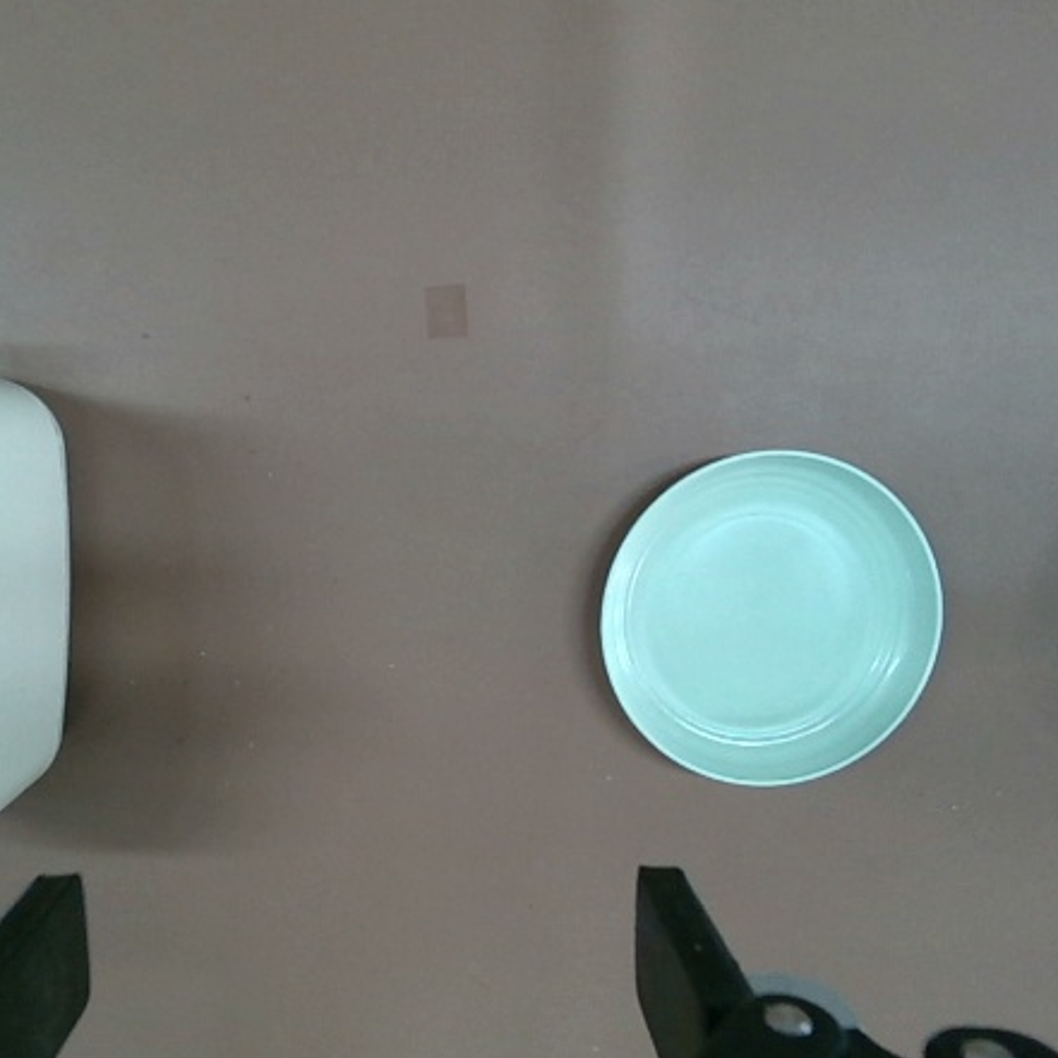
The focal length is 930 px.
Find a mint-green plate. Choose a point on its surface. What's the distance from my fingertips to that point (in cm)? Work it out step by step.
Where the fingertips would meet: at (366, 891), depth: about 16.4 cm
Mint-green plate: at (771, 591), depth: about 55.2 cm
Ahead = object depth - fingertip depth = 55.2 - 16.4 = 38.8 cm
Right of the fingertips: about 21.6 cm
Down from the fingertips: about -3.2 cm
Total distance = sqrt(ahead^2 + right^2 + down^2) = sqrt(38.8^2 + 21.6^2 + (-3.2)^2) = 44.5 cm
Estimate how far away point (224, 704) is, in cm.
57.1
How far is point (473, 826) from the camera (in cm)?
57.9
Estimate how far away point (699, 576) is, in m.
0.55
